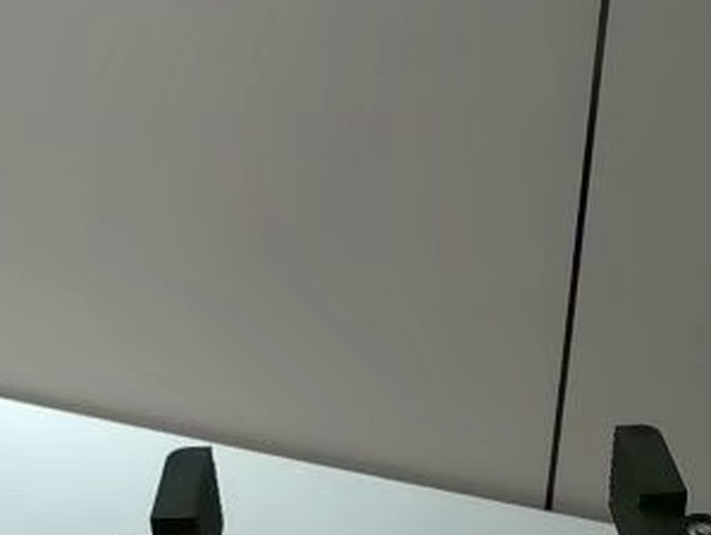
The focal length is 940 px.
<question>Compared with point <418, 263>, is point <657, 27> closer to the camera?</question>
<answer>Yes.</answer>
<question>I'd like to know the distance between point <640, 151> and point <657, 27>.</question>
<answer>Approx. 65 millimeters.</answer>
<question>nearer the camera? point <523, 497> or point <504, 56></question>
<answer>Point <504, 56>.</answer>
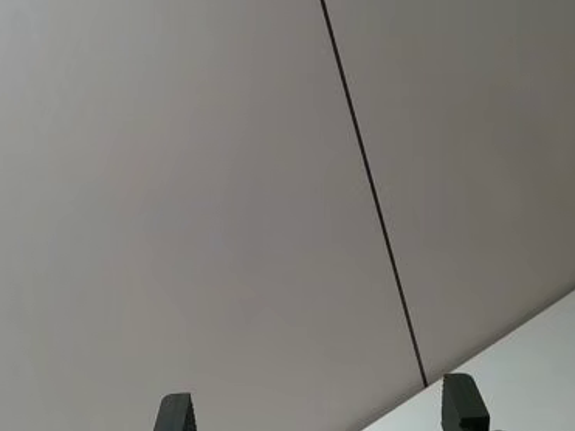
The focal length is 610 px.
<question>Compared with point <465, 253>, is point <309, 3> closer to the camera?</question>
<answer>Yes.</answer>
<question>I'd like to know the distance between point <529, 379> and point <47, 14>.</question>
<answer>Approx. 519 millimeters.</answer>
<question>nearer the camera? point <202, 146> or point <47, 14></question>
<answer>Point <47, 14>.</answer>
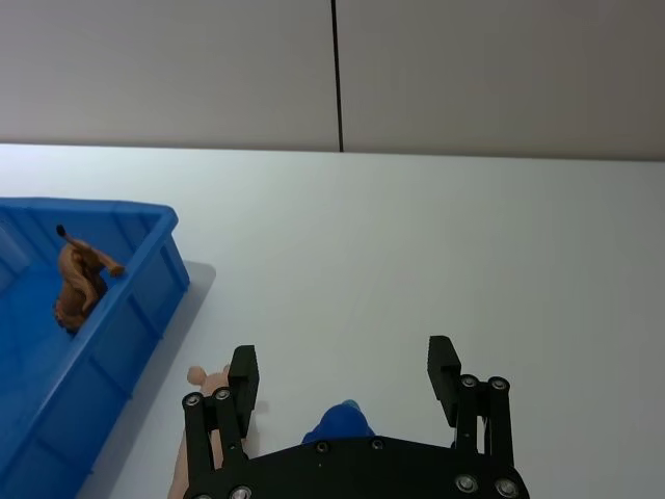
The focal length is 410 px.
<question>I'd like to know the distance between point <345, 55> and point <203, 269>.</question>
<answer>Approx. 252 millimeters.</answer>
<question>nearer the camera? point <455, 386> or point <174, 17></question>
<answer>Point <455, 386>.</answer>
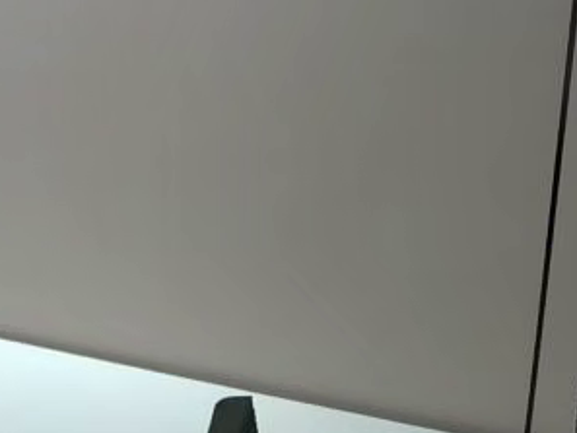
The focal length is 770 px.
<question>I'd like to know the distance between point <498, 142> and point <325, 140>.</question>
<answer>Approx. 122 millimeters.</answer>
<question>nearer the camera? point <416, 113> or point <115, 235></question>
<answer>Point <416, 113>.</answer>
